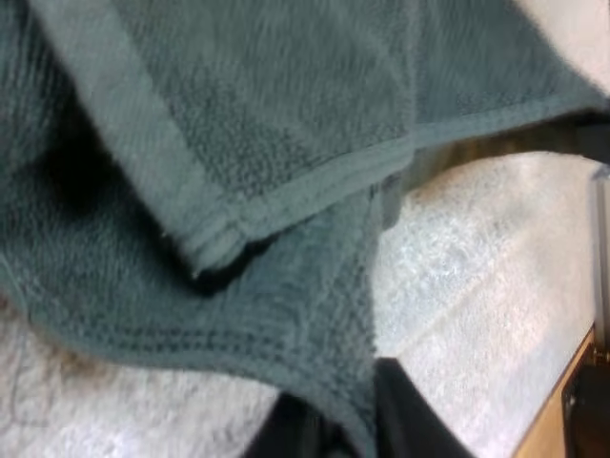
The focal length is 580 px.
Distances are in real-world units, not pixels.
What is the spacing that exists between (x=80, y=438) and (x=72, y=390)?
0.039 feet

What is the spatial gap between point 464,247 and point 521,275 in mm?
80

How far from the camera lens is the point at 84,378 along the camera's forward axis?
13.8 centimetres

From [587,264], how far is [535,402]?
128mm

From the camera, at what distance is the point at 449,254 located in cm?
27.4

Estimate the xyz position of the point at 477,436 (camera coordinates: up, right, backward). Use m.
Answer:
(-0.107, 0.087, -0.316)

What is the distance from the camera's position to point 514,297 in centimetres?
34.0

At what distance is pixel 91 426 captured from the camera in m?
0.140

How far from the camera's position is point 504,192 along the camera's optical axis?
0.318 m

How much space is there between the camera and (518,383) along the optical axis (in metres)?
0.356

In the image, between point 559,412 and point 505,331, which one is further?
point 559,412

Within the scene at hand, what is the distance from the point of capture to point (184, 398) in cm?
16.1

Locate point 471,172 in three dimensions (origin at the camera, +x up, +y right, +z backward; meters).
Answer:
(0.033, 0.075, -0.284)

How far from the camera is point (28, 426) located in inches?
5.04

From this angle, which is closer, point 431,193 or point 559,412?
point 431,193

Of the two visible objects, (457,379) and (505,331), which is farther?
(505,331)

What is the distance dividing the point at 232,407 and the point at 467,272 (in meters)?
0.157
